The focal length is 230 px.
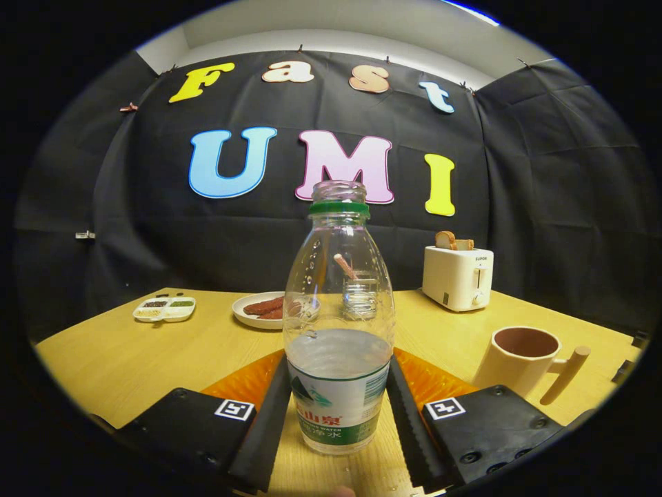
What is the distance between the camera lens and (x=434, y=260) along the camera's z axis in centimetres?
56.6

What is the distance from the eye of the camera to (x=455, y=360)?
0.813ft

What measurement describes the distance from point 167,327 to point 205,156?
2.031 feet

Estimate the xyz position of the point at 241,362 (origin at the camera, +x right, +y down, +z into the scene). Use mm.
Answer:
(-131, 181, 264)

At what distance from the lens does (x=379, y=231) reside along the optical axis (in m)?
0.77

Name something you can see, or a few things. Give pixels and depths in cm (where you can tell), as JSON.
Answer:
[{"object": "orange ribbed coaster", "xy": [440, 379], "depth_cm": 8.6}, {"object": "small divided white tray", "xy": [165, 308], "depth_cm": 39.9}, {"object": "wooden handle", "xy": [566, 375]}, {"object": "clear plastic bottle", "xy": [338, 325]}, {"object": "yellow wooden desk", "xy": [123, 351]}]

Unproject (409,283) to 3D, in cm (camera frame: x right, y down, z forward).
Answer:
(28.9, 14.7, 79.3)

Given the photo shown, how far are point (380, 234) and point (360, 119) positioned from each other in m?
0.53

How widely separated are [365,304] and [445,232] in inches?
21.05

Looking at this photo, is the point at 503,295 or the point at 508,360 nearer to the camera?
the point at 508,360

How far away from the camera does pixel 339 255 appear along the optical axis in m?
0.10

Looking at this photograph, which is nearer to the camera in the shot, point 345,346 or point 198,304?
point 345,346

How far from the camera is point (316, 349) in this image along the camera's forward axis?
9.7cm

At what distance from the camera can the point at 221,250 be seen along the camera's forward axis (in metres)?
0.66

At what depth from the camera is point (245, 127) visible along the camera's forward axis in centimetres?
65.5

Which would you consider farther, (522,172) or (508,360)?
(522,172)

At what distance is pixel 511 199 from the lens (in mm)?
840

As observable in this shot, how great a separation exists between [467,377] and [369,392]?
0.680 feet
